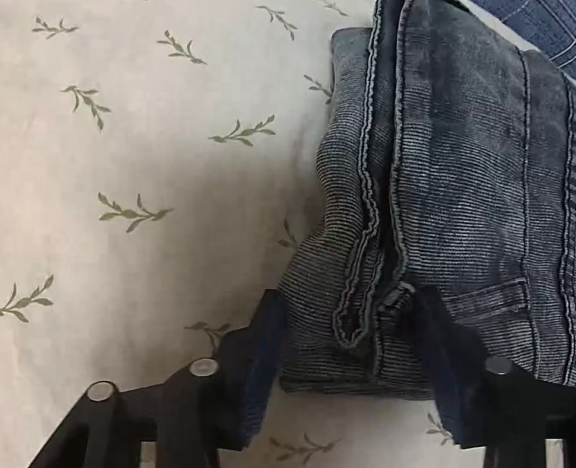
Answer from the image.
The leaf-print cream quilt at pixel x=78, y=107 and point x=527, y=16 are 34.8 cm apart.
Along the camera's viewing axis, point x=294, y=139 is 14.9 cm out.
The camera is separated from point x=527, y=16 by 23.3 cm.
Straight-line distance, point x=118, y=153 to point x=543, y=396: 14.9 cm.
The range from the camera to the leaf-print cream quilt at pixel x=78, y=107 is 12.2 cm.
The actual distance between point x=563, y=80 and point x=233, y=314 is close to 20.0 cm.
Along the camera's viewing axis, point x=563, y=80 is 14.3 cm out.
